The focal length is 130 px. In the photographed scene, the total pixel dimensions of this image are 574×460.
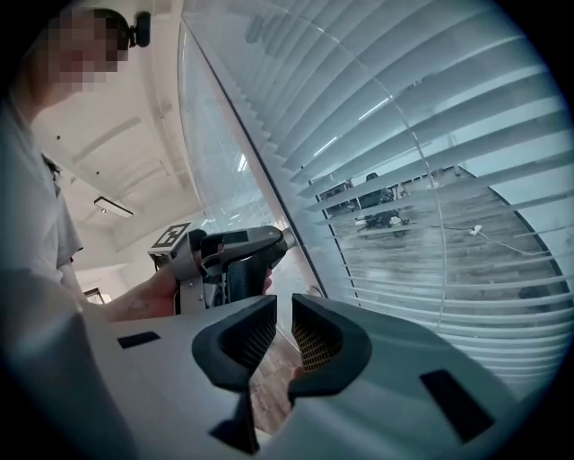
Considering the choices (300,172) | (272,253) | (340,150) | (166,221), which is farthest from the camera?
(166,221)

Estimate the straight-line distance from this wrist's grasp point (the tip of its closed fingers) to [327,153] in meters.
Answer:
0.137

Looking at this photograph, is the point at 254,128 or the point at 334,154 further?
the point at 254,128

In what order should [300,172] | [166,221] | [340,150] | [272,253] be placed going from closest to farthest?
[340,150] → [300,172] → [272,253] → [166,221]

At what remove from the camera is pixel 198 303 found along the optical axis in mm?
117

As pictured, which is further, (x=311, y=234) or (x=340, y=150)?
(x=311, y=234)

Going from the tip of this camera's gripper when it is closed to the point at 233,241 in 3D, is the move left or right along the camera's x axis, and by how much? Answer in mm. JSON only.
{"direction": "left", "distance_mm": 59}

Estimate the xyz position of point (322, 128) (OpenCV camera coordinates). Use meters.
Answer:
(0.036, -0.096, 0.113)

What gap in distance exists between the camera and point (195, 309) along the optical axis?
4.41 inches

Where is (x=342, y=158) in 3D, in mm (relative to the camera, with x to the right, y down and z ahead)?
(54, -65, 114)

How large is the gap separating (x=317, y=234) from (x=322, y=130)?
12.1 cm

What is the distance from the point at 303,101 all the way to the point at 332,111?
37 millimetres

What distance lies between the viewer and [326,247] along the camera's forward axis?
176mm

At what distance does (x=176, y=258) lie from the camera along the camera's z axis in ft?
0.428

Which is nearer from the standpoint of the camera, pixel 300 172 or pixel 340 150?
pixel 340 150

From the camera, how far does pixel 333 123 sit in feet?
0.337

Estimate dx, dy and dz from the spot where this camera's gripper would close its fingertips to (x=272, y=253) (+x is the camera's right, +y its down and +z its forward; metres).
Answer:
(-0.012, -0.013, 0.094)

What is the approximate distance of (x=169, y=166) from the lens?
242.0cm

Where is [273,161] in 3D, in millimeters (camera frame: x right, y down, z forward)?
(-15, -92, 177)

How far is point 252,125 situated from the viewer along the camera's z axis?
0.172 m

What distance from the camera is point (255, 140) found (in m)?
0.176

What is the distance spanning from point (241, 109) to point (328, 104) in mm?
152

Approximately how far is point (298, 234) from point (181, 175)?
4512mm

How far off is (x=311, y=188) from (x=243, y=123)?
0.149m

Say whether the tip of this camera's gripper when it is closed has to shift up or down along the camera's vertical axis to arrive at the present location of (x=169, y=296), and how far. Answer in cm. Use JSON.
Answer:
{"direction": "down", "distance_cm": 2.9}

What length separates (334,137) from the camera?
109 mm

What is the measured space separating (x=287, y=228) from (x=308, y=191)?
2.29 inches
